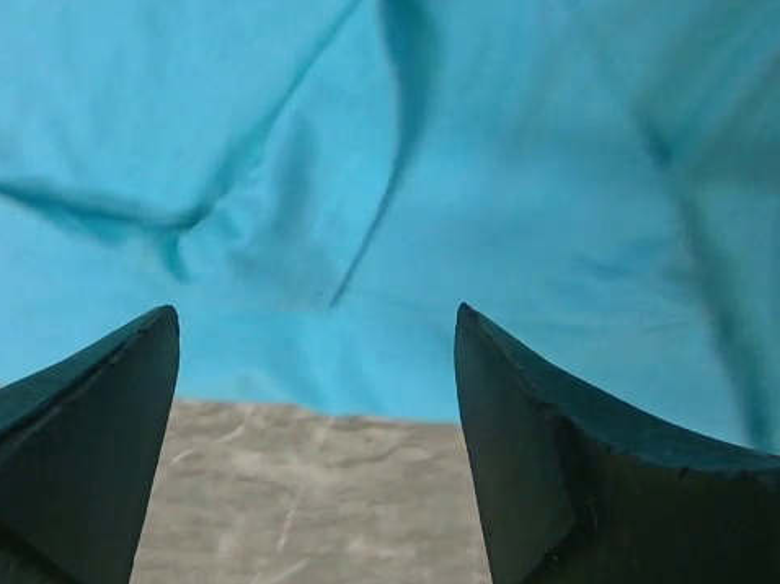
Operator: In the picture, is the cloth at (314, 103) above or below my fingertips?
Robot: above
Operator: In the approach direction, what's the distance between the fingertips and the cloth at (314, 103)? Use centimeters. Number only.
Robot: 10.8
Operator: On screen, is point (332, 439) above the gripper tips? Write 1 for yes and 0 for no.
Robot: 0
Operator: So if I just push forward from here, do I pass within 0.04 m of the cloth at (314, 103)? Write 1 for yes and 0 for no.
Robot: 1
